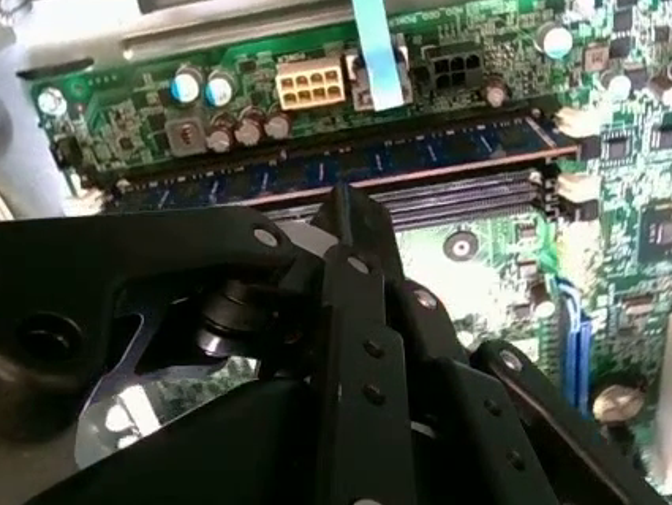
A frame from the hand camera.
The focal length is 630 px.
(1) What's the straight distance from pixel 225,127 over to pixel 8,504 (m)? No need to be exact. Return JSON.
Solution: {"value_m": 0.14}
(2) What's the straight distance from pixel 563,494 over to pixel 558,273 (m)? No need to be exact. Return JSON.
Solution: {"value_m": 0.13}
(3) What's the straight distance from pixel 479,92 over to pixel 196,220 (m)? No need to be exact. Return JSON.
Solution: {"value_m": 0.11}
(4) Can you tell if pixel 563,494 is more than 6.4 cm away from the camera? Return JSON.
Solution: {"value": true}
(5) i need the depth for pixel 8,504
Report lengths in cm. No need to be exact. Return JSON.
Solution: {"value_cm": 6}
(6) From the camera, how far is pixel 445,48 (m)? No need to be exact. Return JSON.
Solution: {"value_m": 0.18}
